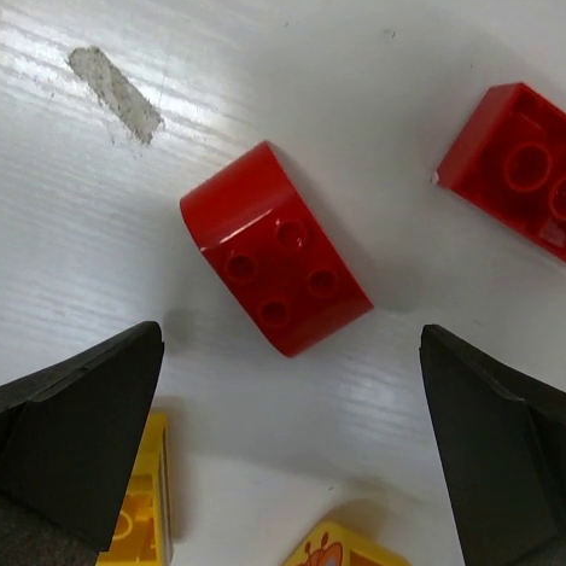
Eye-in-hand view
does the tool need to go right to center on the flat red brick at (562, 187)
yep

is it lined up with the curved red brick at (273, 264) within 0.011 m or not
nope

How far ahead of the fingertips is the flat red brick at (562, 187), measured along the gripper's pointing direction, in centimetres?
2.2 cm

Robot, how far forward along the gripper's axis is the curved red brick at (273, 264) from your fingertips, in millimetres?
5 mm

